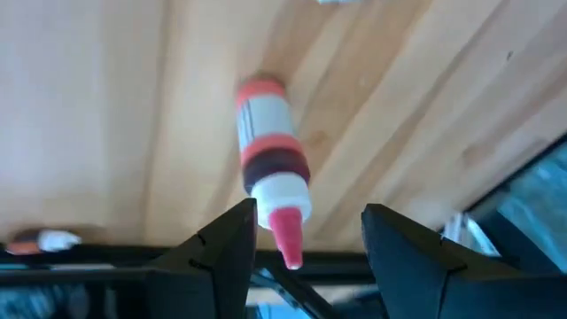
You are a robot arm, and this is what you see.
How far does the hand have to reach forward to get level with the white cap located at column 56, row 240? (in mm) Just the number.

126

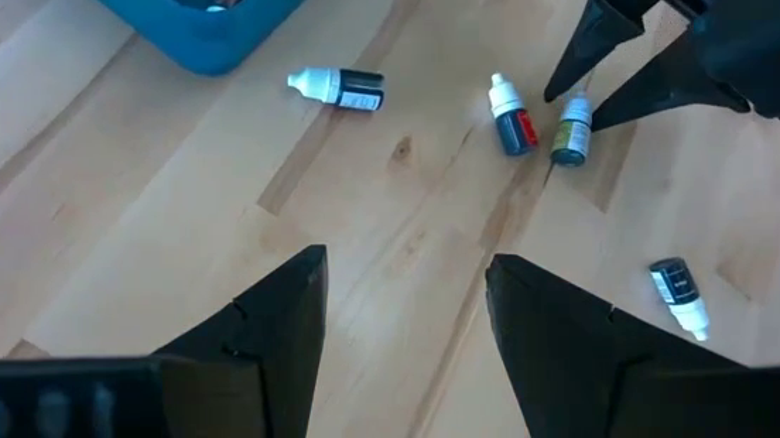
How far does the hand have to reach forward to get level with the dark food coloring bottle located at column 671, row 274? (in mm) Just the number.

135

